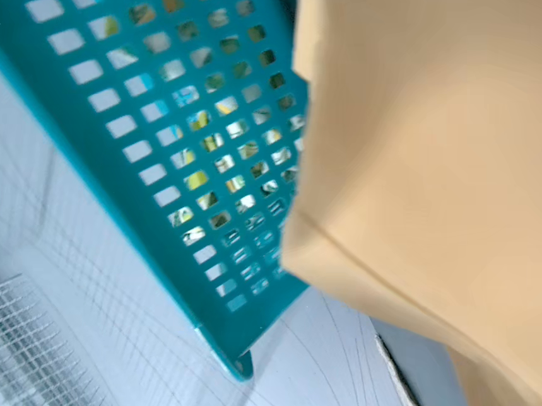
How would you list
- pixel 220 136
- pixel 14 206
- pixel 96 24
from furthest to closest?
pixel 14 206 > pixel 220 136 > pixel 96 24

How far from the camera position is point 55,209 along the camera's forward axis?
0.610m

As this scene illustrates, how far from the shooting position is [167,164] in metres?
0.212

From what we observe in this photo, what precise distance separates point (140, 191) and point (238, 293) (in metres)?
0.070

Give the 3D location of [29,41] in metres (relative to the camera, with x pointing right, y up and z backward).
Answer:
(-0.078, 0.052, -0.183)

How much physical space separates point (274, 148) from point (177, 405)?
20.45 inches

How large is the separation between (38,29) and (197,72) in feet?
0.176

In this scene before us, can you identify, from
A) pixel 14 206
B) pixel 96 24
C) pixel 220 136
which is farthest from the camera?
pixel 14 206

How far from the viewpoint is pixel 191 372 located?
641mm

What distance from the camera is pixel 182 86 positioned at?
208mm

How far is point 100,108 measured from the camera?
0.670 feet

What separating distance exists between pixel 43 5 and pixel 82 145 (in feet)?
0.155

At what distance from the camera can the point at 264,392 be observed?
0.643 m

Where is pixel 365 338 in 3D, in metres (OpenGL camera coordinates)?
(0.146, -0.196, -0.632)

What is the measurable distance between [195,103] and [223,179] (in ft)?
0.116

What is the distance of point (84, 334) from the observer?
0.626 m

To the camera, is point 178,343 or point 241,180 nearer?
point 241,180

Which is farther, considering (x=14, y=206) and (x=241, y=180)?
(x=14, y=206)

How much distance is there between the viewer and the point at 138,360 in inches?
25.00

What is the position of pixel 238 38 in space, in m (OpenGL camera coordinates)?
(-0.011, 0.070, -0.212)

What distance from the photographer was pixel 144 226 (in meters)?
0.211

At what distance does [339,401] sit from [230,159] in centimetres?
53.4

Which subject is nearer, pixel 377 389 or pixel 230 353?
pixel 230 353
